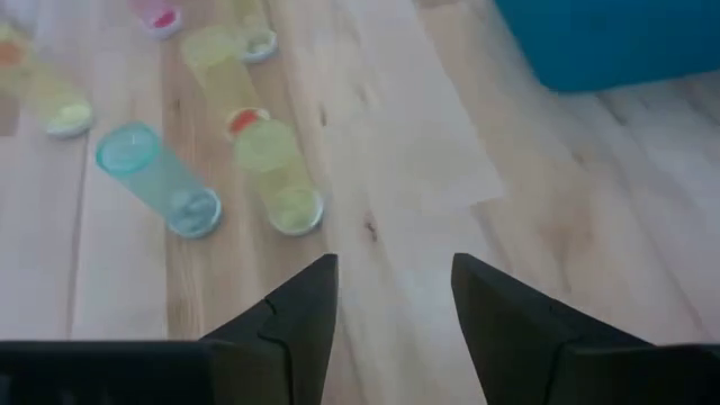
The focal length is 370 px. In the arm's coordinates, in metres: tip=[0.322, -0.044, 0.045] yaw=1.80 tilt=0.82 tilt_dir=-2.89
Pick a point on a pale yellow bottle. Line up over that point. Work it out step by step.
Pale yellow bottle: at (268, 156)
Going straight down, the gripper lands at: (388, 308)
Gap right in the picture ≈ -0.045 m
Gap up in the picture ≈ 0.043 m
Picture right, in the arm's axes = (cos(yaw), sin(yaw)) = (cos(1.80), sin(1.80)) = (-0.227, 0.974)
Picture up, in the arm's axes = (-sin(yaw), cos(yaw)) = (-0.974, -0.227)
Move = gap right × picture right + gap up × picture up = -0.045 × (-0.227, 0.974) + 0.043 × (-0.974, -0.227) = (-0.032, -0.054) m
Goal = tip + move = (0.322, -0.044) + (-0.032, -0.054) = (0.290, -0.098) m
Distance to move = √((-0.032)² + (-0.054)²) = 0.063 m
Lined up to begin with (within 0.02 m)? 0.063 ≥ 0.02, so no
